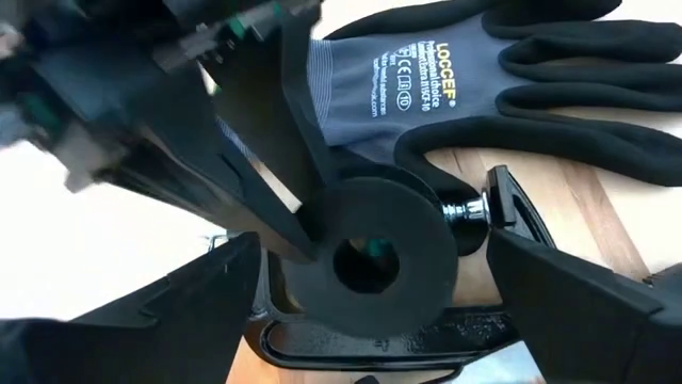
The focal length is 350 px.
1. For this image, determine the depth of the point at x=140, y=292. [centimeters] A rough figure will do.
7
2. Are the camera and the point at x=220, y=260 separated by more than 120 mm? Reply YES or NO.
NO
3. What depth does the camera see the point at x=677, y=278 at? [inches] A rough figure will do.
5
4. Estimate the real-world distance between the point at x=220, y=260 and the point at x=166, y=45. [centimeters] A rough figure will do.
6
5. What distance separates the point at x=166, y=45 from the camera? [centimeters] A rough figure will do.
9
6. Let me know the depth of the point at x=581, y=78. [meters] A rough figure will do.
0.16
